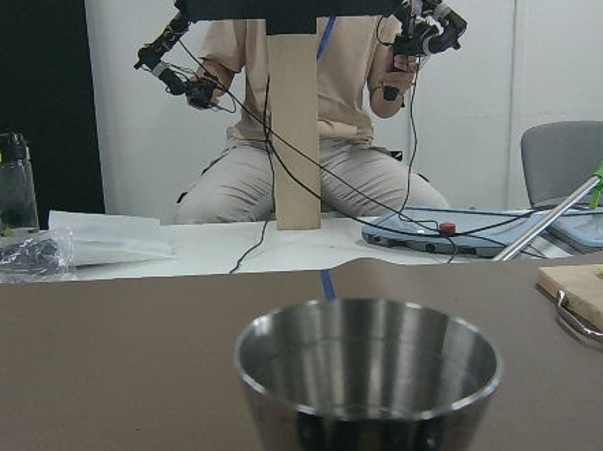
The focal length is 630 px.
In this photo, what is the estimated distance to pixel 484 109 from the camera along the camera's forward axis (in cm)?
263.5

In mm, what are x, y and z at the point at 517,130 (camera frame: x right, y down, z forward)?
(909, -402, 2662)

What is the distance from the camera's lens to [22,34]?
7.625ft

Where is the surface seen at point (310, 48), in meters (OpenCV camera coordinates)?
(0.018, -0.350, 1.254)

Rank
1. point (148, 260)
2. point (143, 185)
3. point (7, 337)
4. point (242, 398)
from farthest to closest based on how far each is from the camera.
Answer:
point (143, 185) → point (148, 260) → point (7, 337) → point (242, 398)

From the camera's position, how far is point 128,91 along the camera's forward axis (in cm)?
250.6

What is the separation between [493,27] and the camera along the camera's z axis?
2.56 meters

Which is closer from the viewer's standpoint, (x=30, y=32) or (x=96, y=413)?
(x=96, y=413)

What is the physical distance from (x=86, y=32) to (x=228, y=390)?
2.20 meters

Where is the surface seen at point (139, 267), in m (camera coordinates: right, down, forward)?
(-0.280, 0.073, 1.101)

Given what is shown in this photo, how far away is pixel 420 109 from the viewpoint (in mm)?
2619

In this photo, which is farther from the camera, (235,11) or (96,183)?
(96,183)

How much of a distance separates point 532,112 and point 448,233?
1.76 meters

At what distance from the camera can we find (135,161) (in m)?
2.57

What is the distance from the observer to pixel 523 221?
119.9cm

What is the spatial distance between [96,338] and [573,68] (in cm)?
255.5

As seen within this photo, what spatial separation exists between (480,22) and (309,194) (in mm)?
1618

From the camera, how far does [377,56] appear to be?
1.74 m

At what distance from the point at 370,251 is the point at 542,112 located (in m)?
1.81

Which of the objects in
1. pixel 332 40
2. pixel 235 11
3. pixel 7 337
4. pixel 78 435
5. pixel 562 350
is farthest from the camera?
pixel 332 40

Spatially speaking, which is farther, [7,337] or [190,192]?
[190,192]

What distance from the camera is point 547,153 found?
2.06 metres

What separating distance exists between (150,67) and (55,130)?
116.2 centimetres
